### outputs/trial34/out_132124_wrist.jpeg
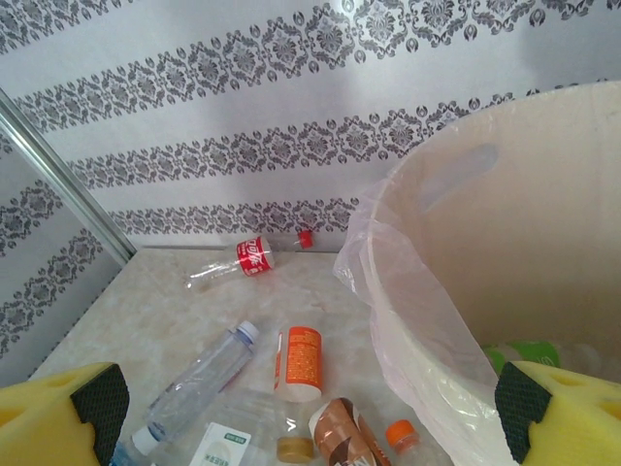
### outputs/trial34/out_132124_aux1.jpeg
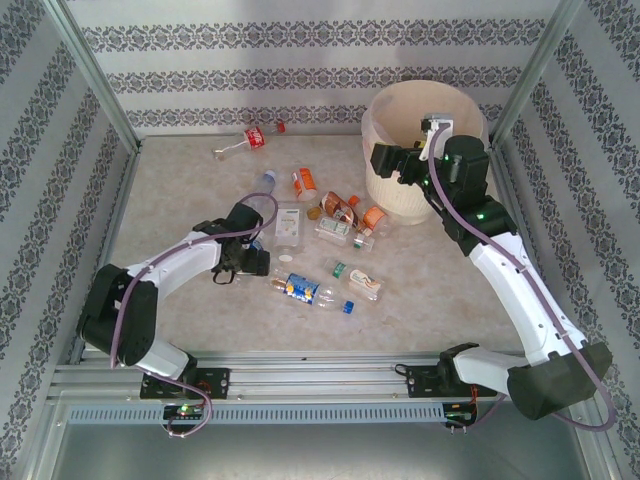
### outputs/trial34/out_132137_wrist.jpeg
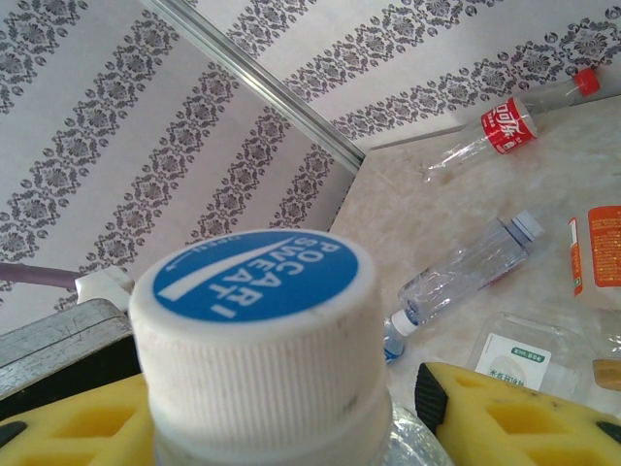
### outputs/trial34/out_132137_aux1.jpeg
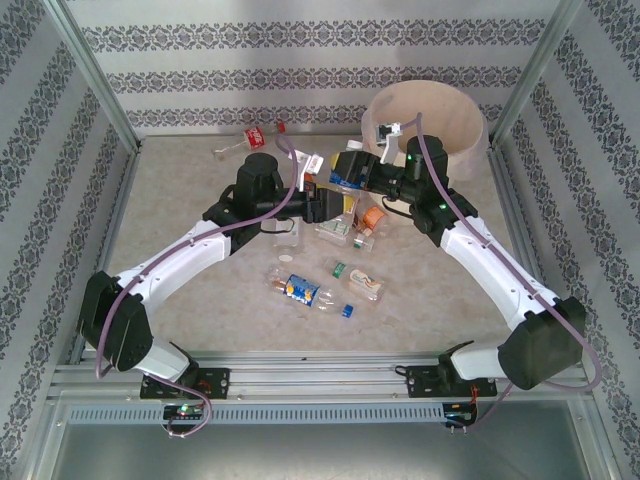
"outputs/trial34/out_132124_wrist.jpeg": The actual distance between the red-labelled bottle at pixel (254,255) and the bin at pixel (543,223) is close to 43.7 cm.
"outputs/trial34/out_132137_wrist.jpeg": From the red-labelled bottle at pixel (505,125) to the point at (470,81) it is 10.5 cm.
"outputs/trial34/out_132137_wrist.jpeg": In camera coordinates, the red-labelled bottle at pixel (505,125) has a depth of 49.1 cm.
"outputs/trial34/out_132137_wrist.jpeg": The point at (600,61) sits 43.9 cm from the camera.
